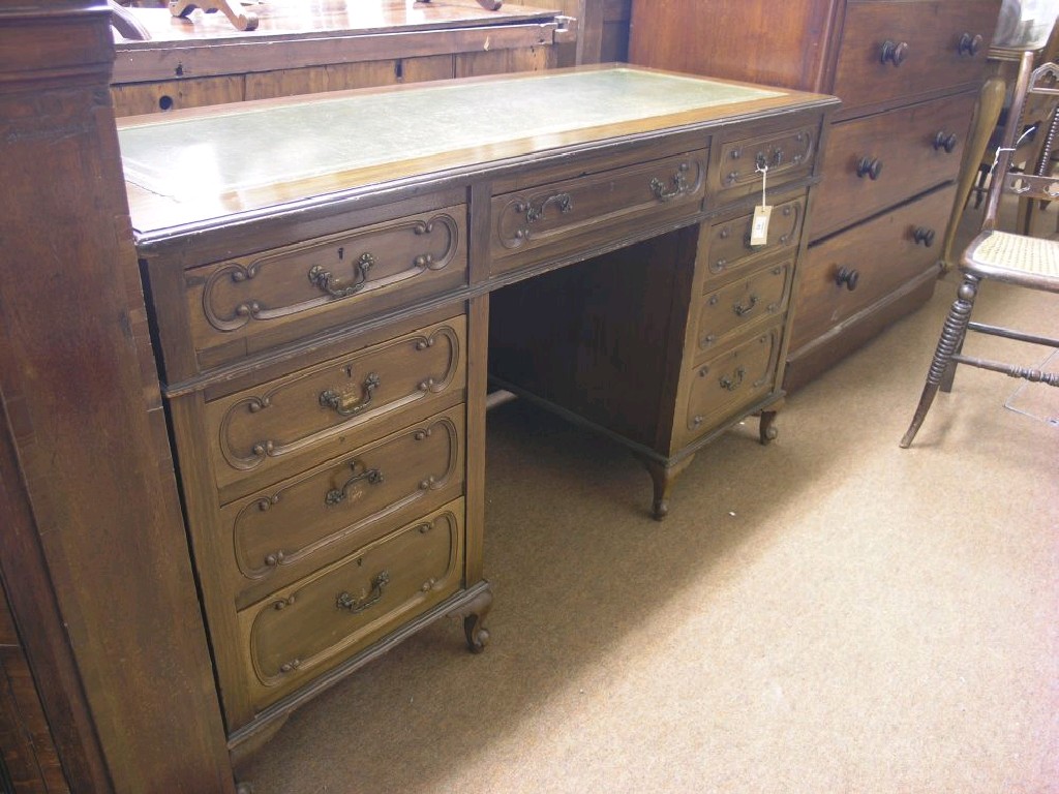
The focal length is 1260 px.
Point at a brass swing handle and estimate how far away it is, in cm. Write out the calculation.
Pixel: (334, 282)
Edges: (312, 284), (373, 264)
Size in pixels = sqrt((373 - 312)**2 + (284 - 264)**2) = 64 px
Physical size ~ 9.3 cm
Depth = focal length * physical size / size in pixels = 1260 * 9.3 / 64 = 183.1 cm
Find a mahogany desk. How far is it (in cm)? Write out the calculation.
Pixel: (404, 332)
Edges: (187, 500), (834, 98)
Size in pixels = sqrt((834 - 187)**2 + (500 - 98)**2) = 762 px
Physical size ~ 123.0 cm
Depth = focal length * physical size / size in pixels = 1260 * 123.0 / 762 = 203.4 cm
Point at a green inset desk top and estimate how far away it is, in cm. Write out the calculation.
Pixel: (399, 130)
Edges: (124, 168), (786, 93)
Size in pixels = sqrt((786 - 124)**2 + (168 - 93)**2) = 666 px
Physical size ~ 111.8 cm
Depth = focal length * physical size / size in pixels = 1260 * 111.8 / 666 = 211.5 cm
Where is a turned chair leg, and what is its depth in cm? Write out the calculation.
Pixel: (943, 352)
Edges: (906, 447), (973, 277)
Size in pixels = sqrt((973 - 906)**2 + (447 - 277)**2) = 183 px
Physical size ~ 44.0 cm
Depth = focal length * physical size / size in pixels = 1260 * 44.0 / 183 = 303.0 cm
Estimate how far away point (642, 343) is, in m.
2.689
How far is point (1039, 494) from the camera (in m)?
2.967
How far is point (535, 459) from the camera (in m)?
3.060
